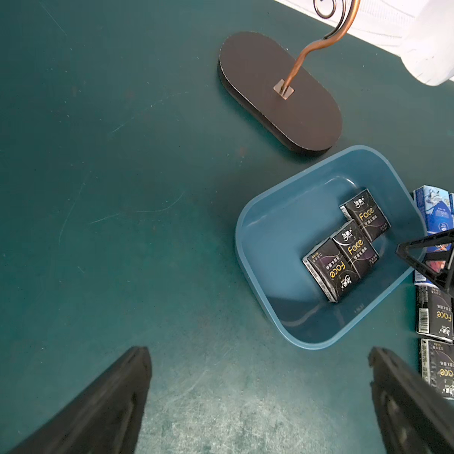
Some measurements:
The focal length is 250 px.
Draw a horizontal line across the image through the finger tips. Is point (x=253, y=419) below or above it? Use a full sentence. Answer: Point (x=253, y=419) appears below the finger tips in the image.
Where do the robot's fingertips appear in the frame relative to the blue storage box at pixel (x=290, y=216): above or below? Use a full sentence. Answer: In the frame, the robot's fingertips are below the blue storage box at pixel (x=290, y=216).
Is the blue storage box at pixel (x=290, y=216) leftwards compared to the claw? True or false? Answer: false
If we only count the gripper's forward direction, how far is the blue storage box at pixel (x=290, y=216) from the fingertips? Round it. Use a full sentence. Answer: In the pointing direction, the distance still to close between the jaws and the blue storage box at pixel (x=290, y=216) is 10 in.
